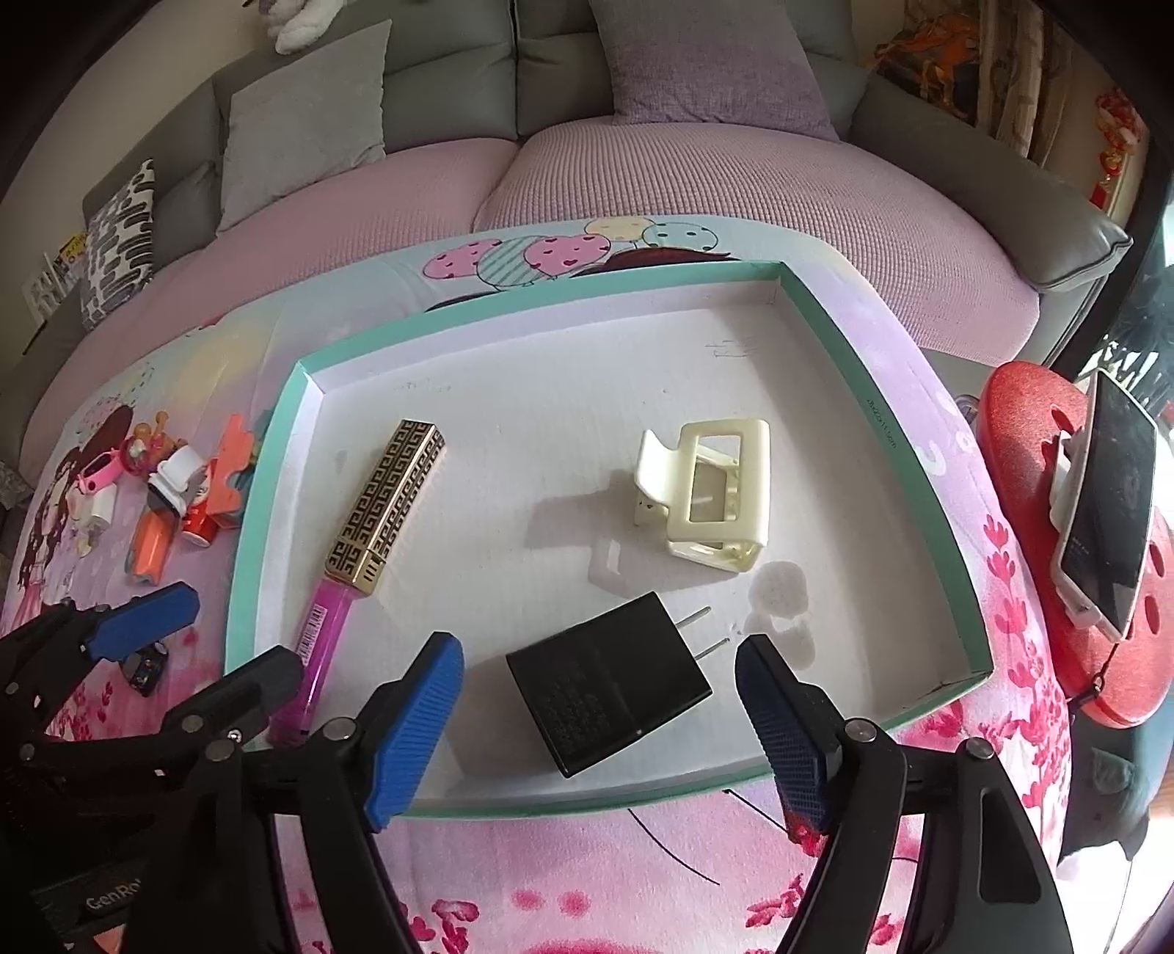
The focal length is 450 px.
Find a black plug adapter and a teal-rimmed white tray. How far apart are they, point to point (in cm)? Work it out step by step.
Black plug adapter: at (606, 694), depth: about 12.3 cm
Teal-rimmed white tray: at (243, 558), depth: about 15.9 cm
Gap across the image: about 16.6 cm
Depth gap = 15.9 - 12.3 = 3.6 cm
Total distance = sqrt(gap across the image^2 + depth gap^2) = sqrt(16.6^2 + 3.6^2) = 17.0 cm
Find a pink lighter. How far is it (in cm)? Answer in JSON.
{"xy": [312, 661], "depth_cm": 15.2}
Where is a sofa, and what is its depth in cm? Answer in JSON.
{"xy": [661, 184], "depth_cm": 36.6}
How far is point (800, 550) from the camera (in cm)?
16.4
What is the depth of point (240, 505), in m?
0.185
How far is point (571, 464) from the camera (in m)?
0.192
